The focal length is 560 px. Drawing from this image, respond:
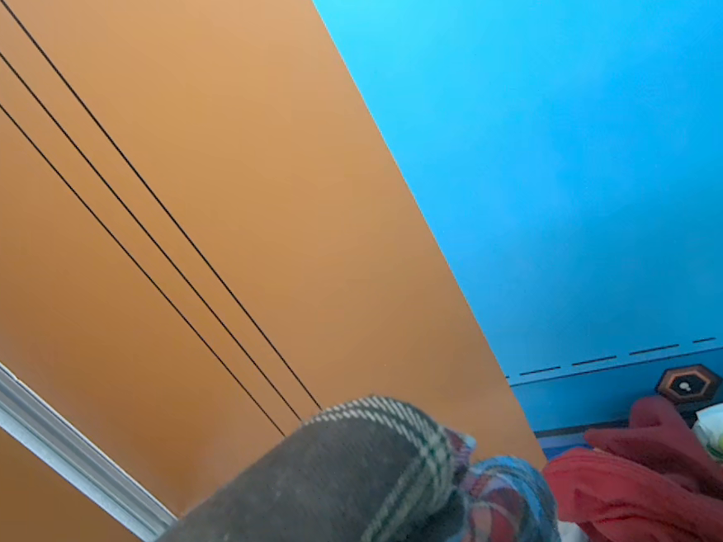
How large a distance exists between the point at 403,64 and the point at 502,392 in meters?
0.30

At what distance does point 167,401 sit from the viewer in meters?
0.66

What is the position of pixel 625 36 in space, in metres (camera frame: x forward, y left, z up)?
(0.332, -0.146, 0.122)

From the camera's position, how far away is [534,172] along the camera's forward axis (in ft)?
1.28

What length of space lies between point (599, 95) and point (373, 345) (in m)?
0.27

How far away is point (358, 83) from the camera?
1.242ft

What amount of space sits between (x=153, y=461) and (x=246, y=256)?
0.43 meters

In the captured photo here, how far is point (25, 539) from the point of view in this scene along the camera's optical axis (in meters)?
0.69

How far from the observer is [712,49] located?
32.7 centimetres

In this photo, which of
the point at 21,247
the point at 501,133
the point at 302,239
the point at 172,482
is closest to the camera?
the point at 501,133

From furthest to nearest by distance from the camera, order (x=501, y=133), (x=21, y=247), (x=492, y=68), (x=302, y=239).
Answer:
1. (x=21, y=247)
2. (x=302, y=239)
3. (x=501, y=133)
4. (x=492, y=68)

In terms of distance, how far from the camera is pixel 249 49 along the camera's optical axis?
14.92 inches

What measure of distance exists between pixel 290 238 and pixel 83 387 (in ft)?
1.32

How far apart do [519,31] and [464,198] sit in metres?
0.11

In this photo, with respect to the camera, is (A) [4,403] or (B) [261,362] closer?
(B) [261,362]

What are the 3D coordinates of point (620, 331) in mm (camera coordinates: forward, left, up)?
(453, -204, -46)

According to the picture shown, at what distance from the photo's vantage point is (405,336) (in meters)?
0.51

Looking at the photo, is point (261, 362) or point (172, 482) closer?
point (261, 362)

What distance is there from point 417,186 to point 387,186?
0.02 metres

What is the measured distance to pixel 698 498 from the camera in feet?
1.17

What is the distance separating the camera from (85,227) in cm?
51.0

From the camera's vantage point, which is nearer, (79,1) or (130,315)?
(79,1)

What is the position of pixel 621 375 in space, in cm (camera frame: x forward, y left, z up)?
(47.9, -21.7, -8.4)
